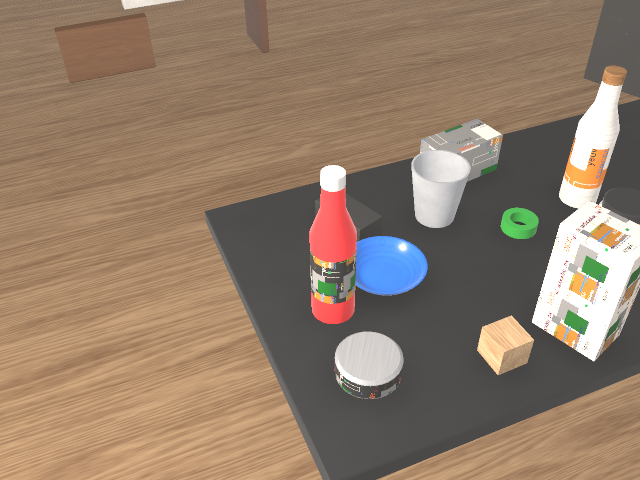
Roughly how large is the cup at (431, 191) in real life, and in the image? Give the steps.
Real span ≈ 12.0 cm
Opposite edges: (421, 223), (445, 151)
Span in pixels = √((445 - 421)² + (223 - 151)²) = 76 px
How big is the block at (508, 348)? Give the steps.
Real span ≈ 6.6 cm
Opposite edges: (488, 324), (521, 364)
Span in pixels = √((521 - 488)² + (364 - 324)²) = 52 px
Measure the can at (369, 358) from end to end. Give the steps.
Real span ≈ 8.6 cm
Opposite edges: (369, 331), (369, 398)
Span in pixels = 398 - 331 = 67 px
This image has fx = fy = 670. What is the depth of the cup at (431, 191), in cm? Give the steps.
Distance = focal length · real span / span in pixels = 670 · 12.0 / 76 = 105.8 cm
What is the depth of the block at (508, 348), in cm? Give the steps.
Distance = focal length · real span / span in pixels = 670 · 6.6 / 52 = 85.0 cm
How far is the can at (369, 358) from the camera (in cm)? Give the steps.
Distance = focal length · real span / span in pixels = 670 · 8.6 / 67 = 86.0 cm
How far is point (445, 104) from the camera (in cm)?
260.2
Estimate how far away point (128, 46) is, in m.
2.772
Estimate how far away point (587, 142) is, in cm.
101.7
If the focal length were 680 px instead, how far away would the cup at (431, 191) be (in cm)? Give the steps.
Distance = focal length · real span / span in pixels = 680 · 12.0 / 76 = 107.4 cm
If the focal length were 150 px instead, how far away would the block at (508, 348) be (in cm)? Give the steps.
Distance = focal length · real span / span in pixels = 150 · 6.6 / 52 = 19.0 cm
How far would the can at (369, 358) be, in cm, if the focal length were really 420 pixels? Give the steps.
Distance = focal length · real span / span in pixels = 420 · 8.6 / 67 = 53.9 cm
